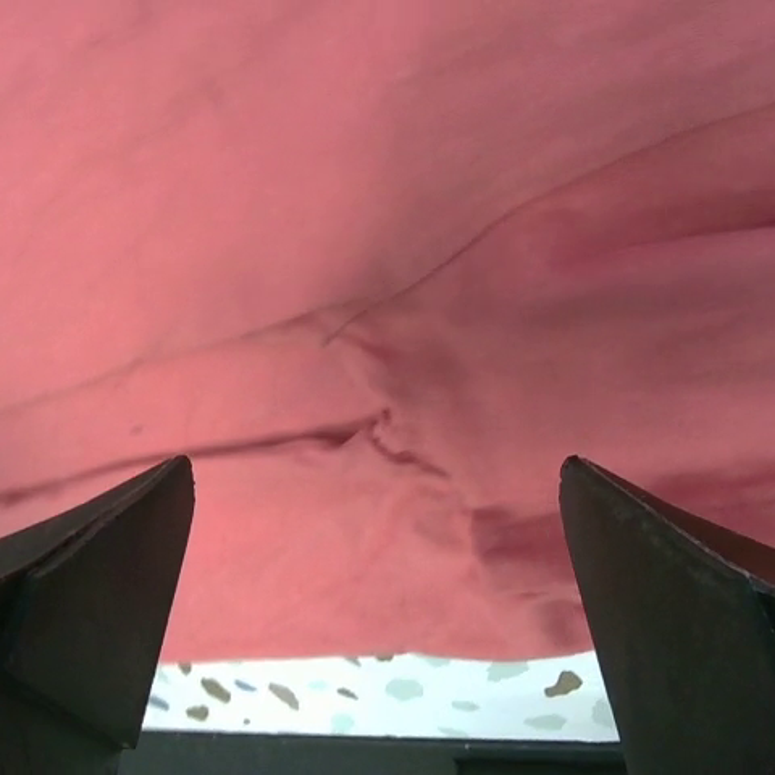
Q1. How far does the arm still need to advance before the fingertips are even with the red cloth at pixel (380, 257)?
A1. 0.060 m

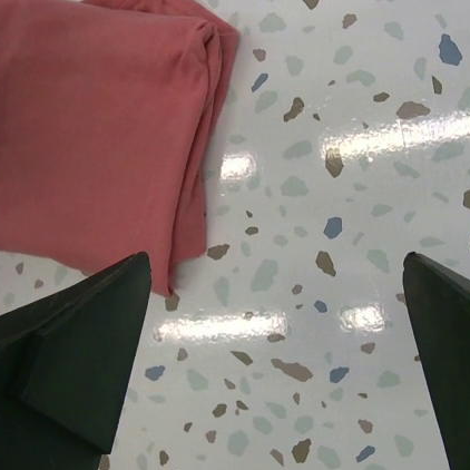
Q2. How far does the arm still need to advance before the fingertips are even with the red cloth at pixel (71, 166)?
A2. 0.163 m

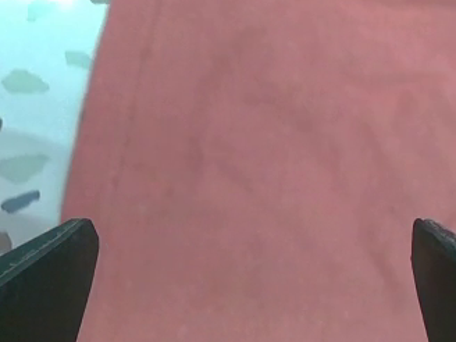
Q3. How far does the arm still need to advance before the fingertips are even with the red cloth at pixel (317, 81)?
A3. 0.106 m

